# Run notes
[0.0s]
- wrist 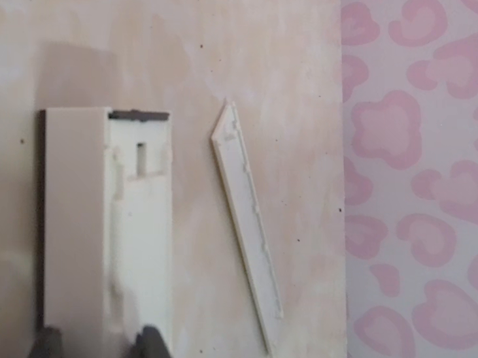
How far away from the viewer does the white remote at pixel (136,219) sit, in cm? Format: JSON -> {"answer_cm": 9.7}
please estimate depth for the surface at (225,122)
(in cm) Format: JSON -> {"answer_cm": 21.1}
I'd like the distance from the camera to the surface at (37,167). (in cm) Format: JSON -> {"answer_cm": 9.7}
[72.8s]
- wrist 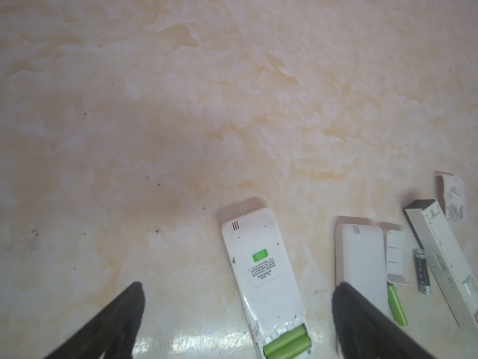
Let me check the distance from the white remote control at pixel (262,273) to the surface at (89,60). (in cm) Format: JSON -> {"answer_cm": 25.6}
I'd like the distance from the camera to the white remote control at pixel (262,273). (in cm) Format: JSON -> {"answer_cm": 18.7}
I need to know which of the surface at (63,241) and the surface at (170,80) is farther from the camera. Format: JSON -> {"answer": "surface at (170,80)"}
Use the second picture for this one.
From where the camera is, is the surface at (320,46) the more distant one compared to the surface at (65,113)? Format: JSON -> {"answer": true}
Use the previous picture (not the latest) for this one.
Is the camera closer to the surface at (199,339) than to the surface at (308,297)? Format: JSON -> {"answer": true}
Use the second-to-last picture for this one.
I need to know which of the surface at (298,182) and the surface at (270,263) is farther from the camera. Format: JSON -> {"answer": "surface at (298,182)"}
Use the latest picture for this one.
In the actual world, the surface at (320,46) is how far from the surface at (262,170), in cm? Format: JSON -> {"answer_cm": 17.9}
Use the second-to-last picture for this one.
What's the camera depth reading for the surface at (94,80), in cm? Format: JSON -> {"answer_cm": 11.7}
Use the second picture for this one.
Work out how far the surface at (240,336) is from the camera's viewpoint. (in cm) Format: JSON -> {"answer_cm": 19.2}
